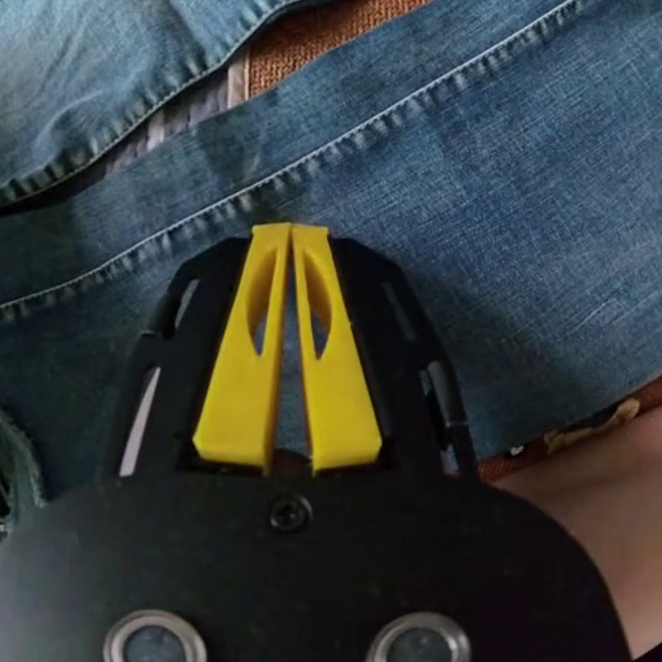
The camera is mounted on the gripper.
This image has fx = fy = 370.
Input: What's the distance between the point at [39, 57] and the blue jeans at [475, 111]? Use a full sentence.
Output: Measured point to point, the point at [39, 57] and the blue jeans at [475, 111] are 402 millimetres apart.
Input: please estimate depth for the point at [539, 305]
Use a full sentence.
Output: The point at [539, 305] lies at roughly 234 millimetres from the camera.
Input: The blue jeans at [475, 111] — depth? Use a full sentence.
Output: The blue jeans at [475, 111] have a depth from the camera of 204 millimetres.
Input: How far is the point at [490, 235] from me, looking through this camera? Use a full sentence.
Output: From the viewpoint of this photo, the point at [490, 235] is 227 millimetres away.
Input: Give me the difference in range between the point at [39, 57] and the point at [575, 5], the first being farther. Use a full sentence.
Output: In this image, the point at [39, 57] is behind the point at [575, 5] by roughly 56 millimetres.
